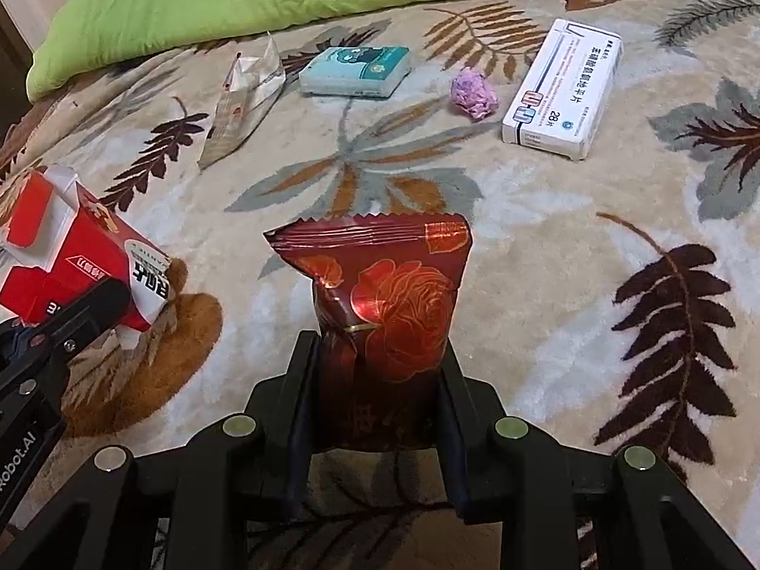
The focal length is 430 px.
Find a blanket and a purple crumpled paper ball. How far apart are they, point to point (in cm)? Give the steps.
Blanket: pixel (695, 204), depth ≈ 17.7 cm
Purple crumpled paper ball: pixel (472, 94), depth ≈ 25.5 cm
Difference in the image plane ≈ 12.7 cm
Depth difference = 25.5 - 17.7 = 7.8 cm
Total distance = sqrt(difference in the image plane^2 + depth difference^2) = sqrt(12.7^2 + 7.8^2) = 14.9 cm
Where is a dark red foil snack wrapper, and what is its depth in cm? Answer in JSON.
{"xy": [395, 302], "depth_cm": 9.2}
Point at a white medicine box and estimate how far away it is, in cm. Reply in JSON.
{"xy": [564, 91], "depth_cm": 23.2}
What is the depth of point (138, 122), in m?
0.364
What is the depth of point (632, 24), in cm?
29.9
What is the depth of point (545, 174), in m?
0.221
